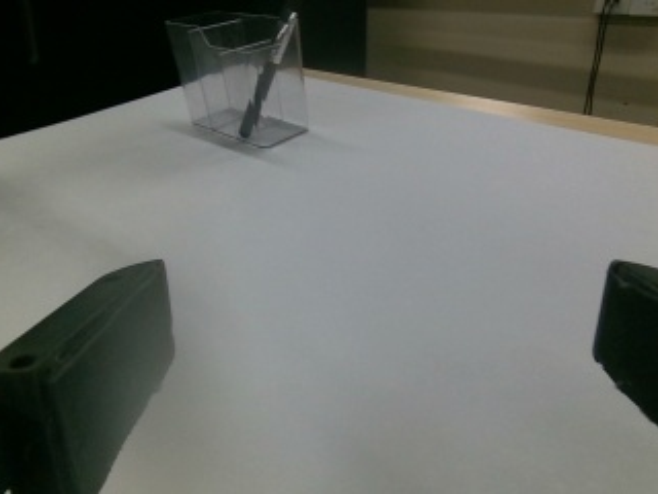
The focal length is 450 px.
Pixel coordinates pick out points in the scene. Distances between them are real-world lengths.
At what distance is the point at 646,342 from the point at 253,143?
0.38 meters

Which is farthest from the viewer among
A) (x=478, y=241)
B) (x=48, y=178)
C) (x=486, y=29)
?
(x=486, y=29)

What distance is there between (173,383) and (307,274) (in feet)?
0.30

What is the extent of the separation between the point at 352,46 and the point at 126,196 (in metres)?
1.11

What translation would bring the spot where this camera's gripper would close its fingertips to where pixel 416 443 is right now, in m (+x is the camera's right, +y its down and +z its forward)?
(0.021, 0.068, 0.055)

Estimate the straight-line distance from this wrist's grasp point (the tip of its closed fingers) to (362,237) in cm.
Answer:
17.0

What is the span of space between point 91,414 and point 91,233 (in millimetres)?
285

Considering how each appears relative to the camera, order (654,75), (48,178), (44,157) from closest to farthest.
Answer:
(48,178), (44,157), (654,75)

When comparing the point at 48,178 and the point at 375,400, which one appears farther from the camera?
the point at 48,178

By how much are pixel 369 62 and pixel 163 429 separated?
1747 mm

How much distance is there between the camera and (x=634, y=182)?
0.31 m

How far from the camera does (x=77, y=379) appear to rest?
0.204 feet

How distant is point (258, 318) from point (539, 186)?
8.64 inches

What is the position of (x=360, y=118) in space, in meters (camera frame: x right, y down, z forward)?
(0.033, -0.130, 0.452)

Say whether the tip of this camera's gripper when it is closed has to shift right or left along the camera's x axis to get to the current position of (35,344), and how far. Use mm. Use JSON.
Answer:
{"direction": "left", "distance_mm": 52}

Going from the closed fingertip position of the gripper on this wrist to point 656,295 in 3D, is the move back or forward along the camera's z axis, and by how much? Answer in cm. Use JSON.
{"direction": "back", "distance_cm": 4.4}

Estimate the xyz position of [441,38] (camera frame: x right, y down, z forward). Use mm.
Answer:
(382, -711, 1504)

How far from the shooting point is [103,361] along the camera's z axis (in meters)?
0.07

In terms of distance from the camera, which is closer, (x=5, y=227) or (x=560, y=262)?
(x=560, y=262)

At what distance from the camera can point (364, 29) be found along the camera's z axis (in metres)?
1.33

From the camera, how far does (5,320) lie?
0.25 metres

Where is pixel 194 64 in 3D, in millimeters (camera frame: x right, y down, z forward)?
(-125, -169, 418)

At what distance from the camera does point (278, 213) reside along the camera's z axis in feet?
1.03

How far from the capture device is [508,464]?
0.515 feet

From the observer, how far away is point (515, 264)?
247 mm

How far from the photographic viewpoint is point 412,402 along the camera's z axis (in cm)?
18.2

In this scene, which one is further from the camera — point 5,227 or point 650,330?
point 5,227
